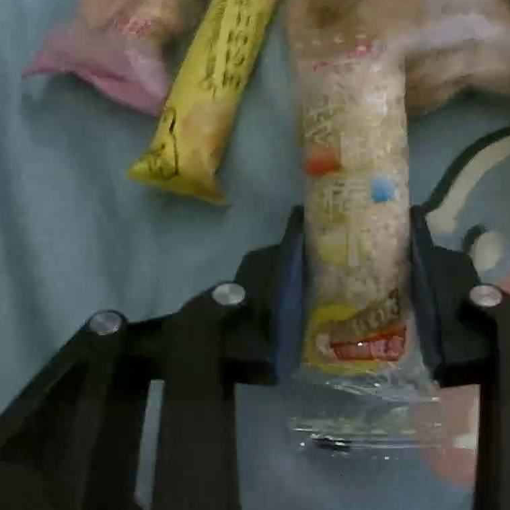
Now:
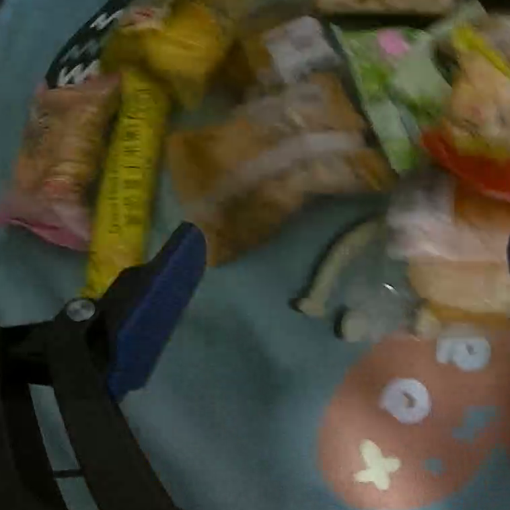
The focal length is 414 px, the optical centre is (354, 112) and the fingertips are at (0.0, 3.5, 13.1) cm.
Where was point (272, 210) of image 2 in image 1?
[419, 93]
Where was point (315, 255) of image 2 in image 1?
[446, 163]
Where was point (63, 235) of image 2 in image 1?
[129, 90]
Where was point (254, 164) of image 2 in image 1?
[412, 34]
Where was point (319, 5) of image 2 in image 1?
out of view
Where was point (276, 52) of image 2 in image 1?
out of view
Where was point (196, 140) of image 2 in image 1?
[330, 3]
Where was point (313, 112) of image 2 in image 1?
out of view
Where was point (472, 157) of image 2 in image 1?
out of view
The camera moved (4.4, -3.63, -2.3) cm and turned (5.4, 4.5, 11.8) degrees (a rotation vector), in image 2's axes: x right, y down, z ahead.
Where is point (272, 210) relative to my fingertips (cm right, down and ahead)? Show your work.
Same point in image 1: (419, 93)
Lens distortion: small
With the camera's turn undone = (419, 93) rotated by (-5.4, -4.5, -11.8) degrees = (385, 122)
Shift in x = 385 − 272 = 113 px
Pixels from centre = 385 − 354 = 31 px
Depth = (focal length × move right − pixels from centre × move ahead) ÷ shift = (414 × 4.4 − 31 × (-2.3)) ÷ 113 = (1821.6 − (-71.3)) ÷ 113 = 1892.9 ÷ 113 = 16.8 cm
Right of the camera ≈ -3.4 cm
Down from the camera ≈ 4.1 cm
Offset = (right, down, depth) − fingertips = (-3.4, 4.1, 16.8) − (0.0, 3.5, 13.1) = (-3.4, 0.6, 3.7) cm
Between the fingers? no
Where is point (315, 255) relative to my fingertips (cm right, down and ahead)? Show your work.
Same point in image 1: (446, 163)
Lens distortion: small
With the camera's turn undone = (446, 163) rotated by (-5.4, -4.5, -11.8) degrees = (426, 185)
Shift in x = 426 − 315 = 111 px
Pixels from centre = 426 − 354 = 72 px
Depth = (focal length × move right − pixels from centre × move ahead) ÷ shift = (414 × 4.4 − 72 × (-2.3)) ÷ 111 = (1821.6 − (-165.6)) ÷ 111 = 1987.2 ÷ 111 = 17.9 cm
Right of the camera ≈ -1.8 cm
Down from the camera ≈ 6.5 cm
Offset = (right, down, depth) − fingertips = (-1.8, 6.5, 17.9) − (0.0, 3.5, 13.1) = (-1.8, 3.0, 4.8) cm
Between the fingers? no
